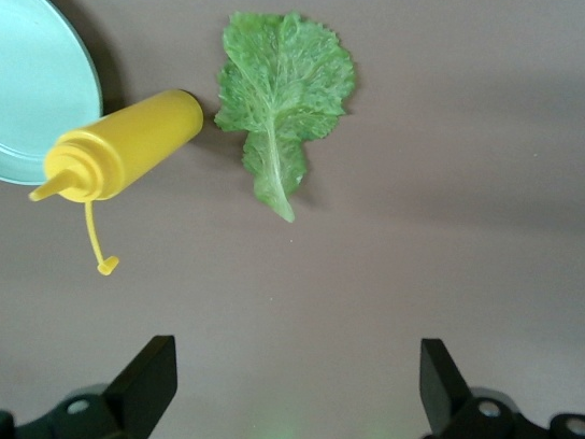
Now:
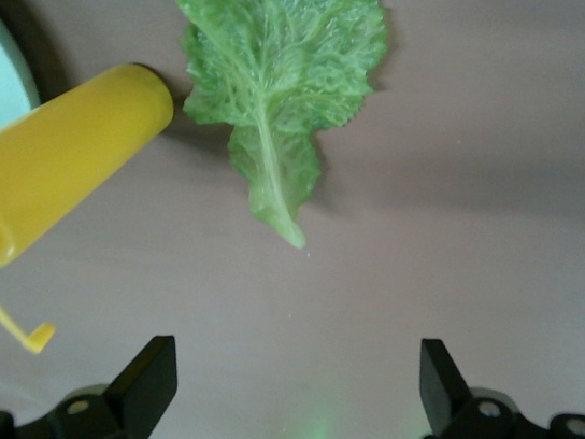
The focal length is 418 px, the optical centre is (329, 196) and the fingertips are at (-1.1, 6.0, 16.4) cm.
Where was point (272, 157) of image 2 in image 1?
[276, 154]
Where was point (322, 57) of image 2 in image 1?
[313, 89]
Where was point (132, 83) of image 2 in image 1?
[180, 100]
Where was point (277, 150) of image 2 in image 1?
[279, 150]
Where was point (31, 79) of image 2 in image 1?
[101, 97]
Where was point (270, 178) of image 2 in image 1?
[273, 169]
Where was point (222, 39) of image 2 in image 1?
[251, 73]
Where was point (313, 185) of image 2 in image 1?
[301, 179]
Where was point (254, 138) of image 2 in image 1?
[263, 142]
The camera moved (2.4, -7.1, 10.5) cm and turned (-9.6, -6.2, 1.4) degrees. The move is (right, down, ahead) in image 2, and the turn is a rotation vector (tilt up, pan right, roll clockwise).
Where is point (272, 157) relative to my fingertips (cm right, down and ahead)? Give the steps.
Match in image 1: (276, 154)
Lens distortion: small
Without the rotation = (276, 154) rotated by (9.6, 6.2, -1.4) degrees = (319, 83)
Shift in y = 83 - 157 = -74 px
Pixels from centre = 83 - 196 = -113 px
Depth = (focal length · move down - pixels from centre · move ahead) / shift = (418 · (-7.1) - (-113) · 10.5) / (-74) = (-2967.8 - (-1186.5)) / (-74) = -1781.3 / (-74) = 24.1 cm
Right of the camera = (x - centre x) · depth / focal length = (272 - 329) · 24.1 / 418 = -3.3 cm
Down from the camera = (y - centre y) · depth / focal length = (157 - 196) · 24.1 / 418 = -2.2 cm
Offset = (right, down, depth) - fingertips = (-3.3, -2.2, 24.1) - (-1.1, 6.0, 16.4) = (-2.2, -8.2, 7.7) cm
Would the fingertips close on that exact spot? no
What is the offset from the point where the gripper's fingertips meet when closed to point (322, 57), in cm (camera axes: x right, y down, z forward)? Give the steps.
Match in image 1: (313, 89)
Lens distortion: small
Without the rotation = (313, 89) rotated by (9.6, 6.2, -1.4) degrees = (355, 10)
Shift in y = 10 - 57 = -47 px
Pixels from centre = 10 - 196 = -186 px
Depth = (focal length · move down - pixels from centre · move ahead) / shift = (418 · (-7.1) - (-186) · 10.5) / (-47) = (-2967.8 - (-1953)) / (-47) = -1014.8 / (-47) = 21.6 cm
Right of the camera = (x - centre x) · depth / focal length = (322 - 329) · 21.6 / 418 = -0.4 cm
Down from the camera = (y - centre y) · depth / focal length = (57 - 196) · 21.6 / 418 = -7.2 cm
Offset = (right, down, depth) - fingertips = (-0.4, -7.2, 21.6) - (-1.1, 6.0, 16.4) = (0.7, -13.2, 5.2) cm
Would the fingertips close on that exact spot? no
